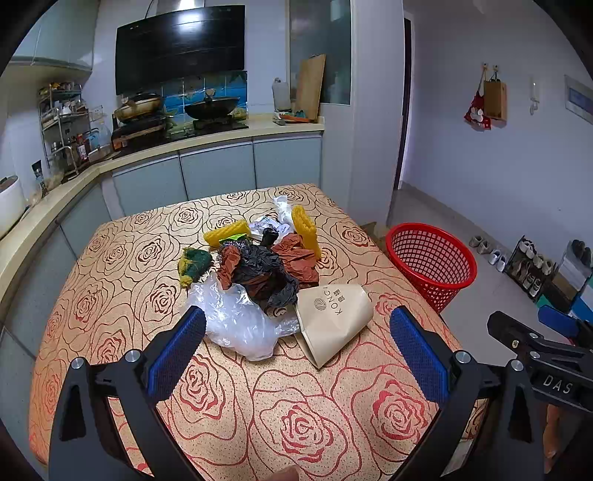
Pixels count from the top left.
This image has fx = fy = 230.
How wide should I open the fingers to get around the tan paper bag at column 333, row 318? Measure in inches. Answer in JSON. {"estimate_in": 3.8}
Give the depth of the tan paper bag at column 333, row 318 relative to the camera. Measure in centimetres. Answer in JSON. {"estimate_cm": 23.6}
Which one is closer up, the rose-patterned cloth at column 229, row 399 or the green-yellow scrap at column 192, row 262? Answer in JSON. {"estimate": "rose-patterned cloth"}
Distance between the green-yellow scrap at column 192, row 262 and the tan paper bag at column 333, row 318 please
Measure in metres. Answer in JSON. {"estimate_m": 0.228}
